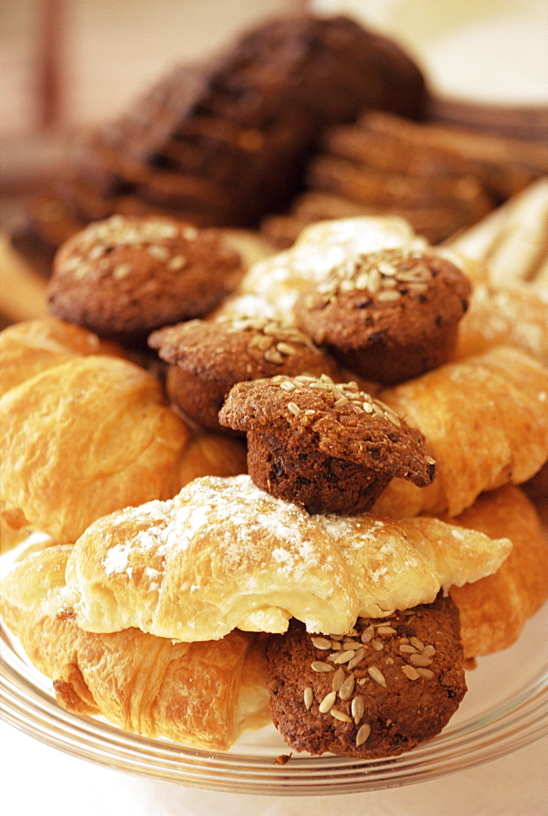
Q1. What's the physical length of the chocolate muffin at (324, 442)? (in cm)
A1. My estimate is 7 cm.

